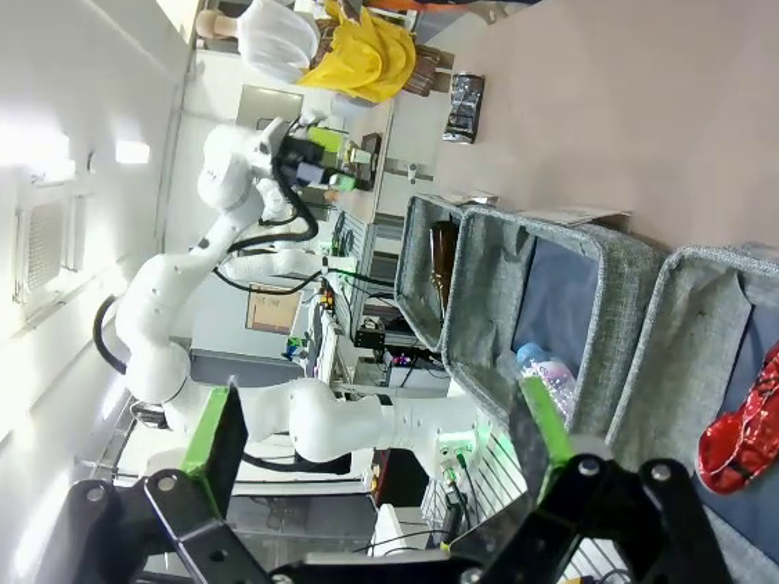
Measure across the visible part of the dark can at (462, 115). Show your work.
True size ≈ 13.0 cm
Edges: (458, 142), (469, 73)
Size in pixels = √((469 − 458)² + (142 − 73)²) = 70 px
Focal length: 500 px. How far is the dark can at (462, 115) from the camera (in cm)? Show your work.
Depth = focal length × true size ÷ size in pixels = 500 × 13.0 ÷ 70 = 92.9 cm
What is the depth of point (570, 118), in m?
0.59
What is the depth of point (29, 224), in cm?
259.6
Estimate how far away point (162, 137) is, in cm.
520.5
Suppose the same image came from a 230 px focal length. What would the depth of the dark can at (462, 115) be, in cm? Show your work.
Depth = focal length × true size ÷ size in pixels = 230 × 13.0 ÷ 70 = 42.7 cm
